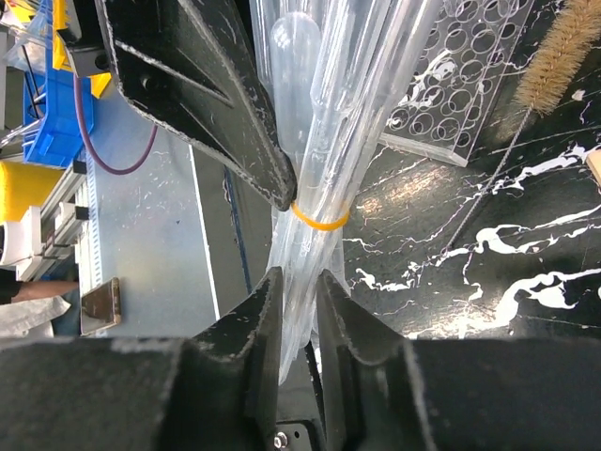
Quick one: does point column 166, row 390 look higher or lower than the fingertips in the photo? lower
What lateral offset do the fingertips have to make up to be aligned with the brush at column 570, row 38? right by 158 mm
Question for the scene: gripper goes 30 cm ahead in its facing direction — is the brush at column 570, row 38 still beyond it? no
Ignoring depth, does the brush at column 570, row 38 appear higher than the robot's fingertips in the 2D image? yes
